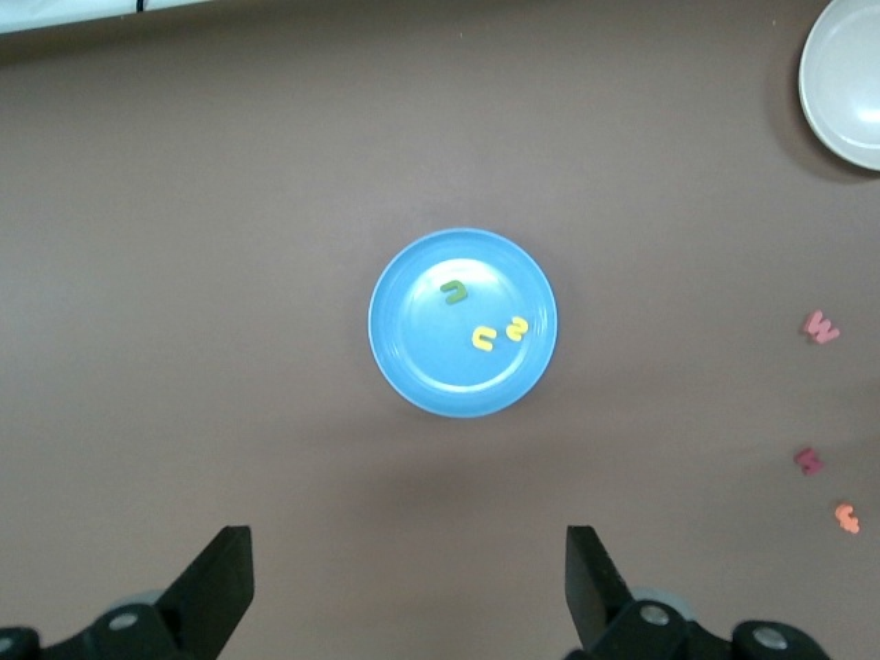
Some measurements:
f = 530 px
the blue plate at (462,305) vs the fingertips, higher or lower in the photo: Higher.
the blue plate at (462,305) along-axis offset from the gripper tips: 16.3 in.
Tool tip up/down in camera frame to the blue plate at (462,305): Up.
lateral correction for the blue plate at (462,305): Right.
